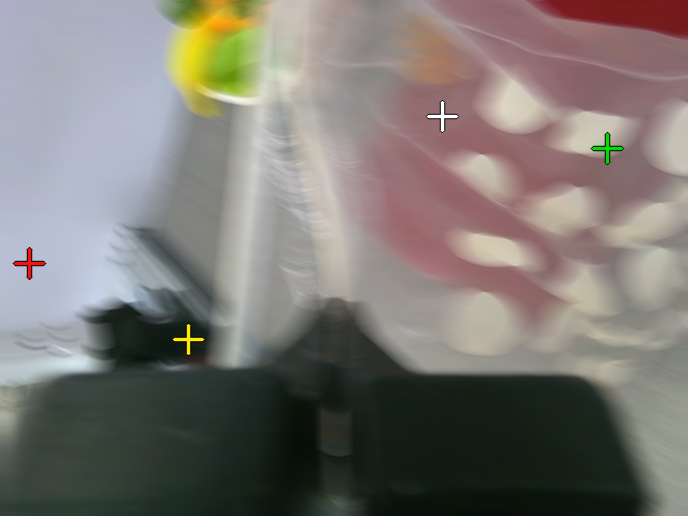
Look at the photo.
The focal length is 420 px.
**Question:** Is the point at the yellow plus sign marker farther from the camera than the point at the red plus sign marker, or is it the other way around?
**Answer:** point at the red plus sign marker

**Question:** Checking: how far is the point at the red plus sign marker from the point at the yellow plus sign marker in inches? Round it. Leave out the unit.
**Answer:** 14

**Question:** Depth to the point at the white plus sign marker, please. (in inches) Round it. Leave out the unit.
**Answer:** 13

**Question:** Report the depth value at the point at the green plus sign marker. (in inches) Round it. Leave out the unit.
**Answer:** 11

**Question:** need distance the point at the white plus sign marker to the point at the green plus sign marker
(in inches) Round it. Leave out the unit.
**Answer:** 5

